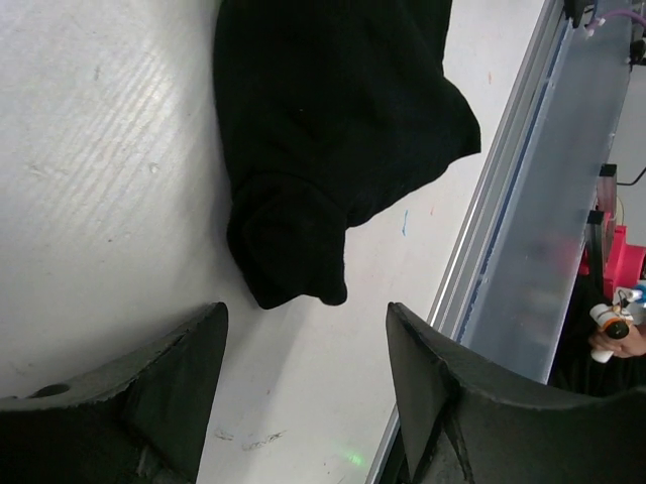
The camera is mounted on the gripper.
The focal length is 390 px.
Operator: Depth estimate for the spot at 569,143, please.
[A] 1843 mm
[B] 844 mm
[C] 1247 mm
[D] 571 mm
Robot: D
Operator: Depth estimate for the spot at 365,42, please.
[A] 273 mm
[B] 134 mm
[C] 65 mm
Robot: B
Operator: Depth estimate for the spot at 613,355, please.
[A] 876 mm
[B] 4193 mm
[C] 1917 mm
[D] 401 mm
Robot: A
